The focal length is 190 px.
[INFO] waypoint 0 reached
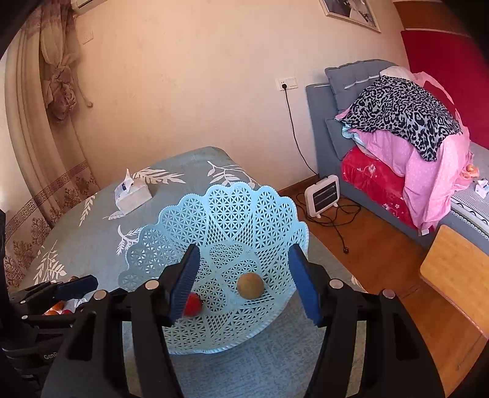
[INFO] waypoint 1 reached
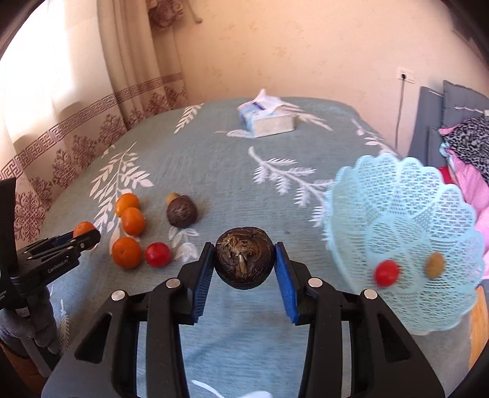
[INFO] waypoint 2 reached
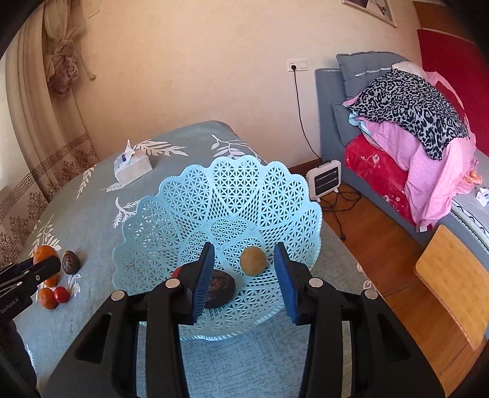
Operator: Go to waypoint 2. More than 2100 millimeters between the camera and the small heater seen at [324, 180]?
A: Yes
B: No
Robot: B: No
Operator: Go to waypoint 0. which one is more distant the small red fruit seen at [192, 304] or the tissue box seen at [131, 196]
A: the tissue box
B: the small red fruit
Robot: A: the tissue box
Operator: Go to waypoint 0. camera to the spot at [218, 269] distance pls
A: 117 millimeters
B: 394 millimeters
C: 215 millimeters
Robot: C: 215 millimeters
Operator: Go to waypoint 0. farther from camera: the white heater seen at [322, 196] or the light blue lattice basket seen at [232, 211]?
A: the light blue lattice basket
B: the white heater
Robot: B: the white heater
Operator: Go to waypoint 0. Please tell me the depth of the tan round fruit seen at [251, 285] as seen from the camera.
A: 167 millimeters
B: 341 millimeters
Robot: A: 167 millimeters
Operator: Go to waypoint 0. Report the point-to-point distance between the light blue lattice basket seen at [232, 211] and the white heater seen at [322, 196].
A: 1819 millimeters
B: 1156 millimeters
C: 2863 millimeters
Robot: B: 1156 millimeters
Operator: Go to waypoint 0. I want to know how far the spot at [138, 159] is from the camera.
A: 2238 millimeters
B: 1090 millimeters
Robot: B: 1090 millimeters
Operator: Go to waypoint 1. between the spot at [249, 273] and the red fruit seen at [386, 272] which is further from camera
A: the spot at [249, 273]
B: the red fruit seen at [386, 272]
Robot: B: the red fruit seen at [386, 272]
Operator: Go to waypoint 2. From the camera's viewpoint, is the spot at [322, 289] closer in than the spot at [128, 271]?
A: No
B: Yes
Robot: B: Yes
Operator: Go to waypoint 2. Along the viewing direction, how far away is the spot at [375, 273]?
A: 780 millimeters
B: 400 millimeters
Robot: A: 780 millimeters
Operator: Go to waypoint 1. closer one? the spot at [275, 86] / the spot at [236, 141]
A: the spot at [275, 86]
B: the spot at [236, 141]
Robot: B: the spot at [236, 141]
